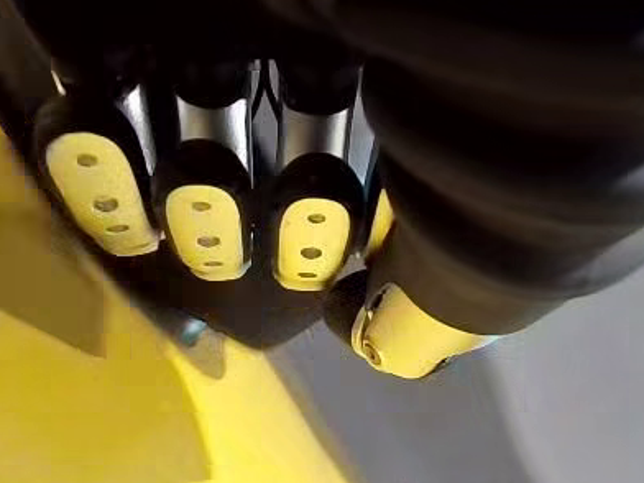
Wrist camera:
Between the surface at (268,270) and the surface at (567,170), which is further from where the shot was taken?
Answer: The surface at (268,270).
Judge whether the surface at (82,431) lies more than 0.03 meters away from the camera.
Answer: Yes.
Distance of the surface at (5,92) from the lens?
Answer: 0.128 meters.
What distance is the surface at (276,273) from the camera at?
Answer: 0.120 meters.
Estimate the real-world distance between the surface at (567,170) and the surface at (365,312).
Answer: 0.065 meters.
